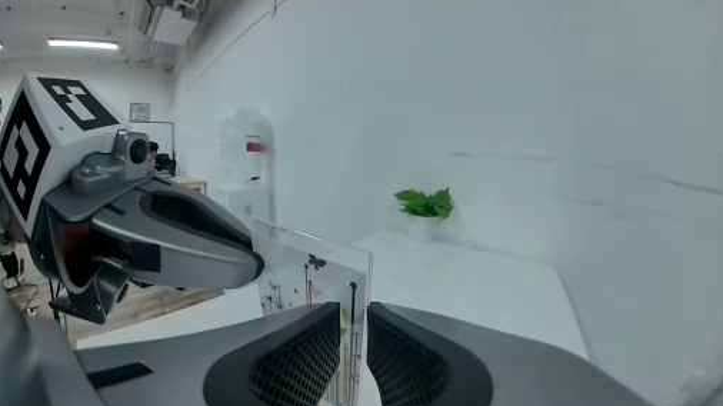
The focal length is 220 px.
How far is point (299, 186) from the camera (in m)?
1.140
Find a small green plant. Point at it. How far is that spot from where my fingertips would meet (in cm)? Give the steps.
Where the fingertips would meet: at (349, 294), depth: about 10.7 cm
Small green plant: at (415, 203), depth: about 67.8 cm
Ahead = object depth - fingertip depth = 67.8 - 10.7 = 57.1 cm
Right of the fingertips: about 17.3 cm
Down from the fingertips: about -1.7 cm
Straight-line distance = sqrt(ahead^2 + right^2 + down^2) = sqrt(57.1^2 + 17.3^2 + (-1.7)^2) = 59.7 cm
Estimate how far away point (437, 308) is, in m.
0.386
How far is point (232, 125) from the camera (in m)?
1.125
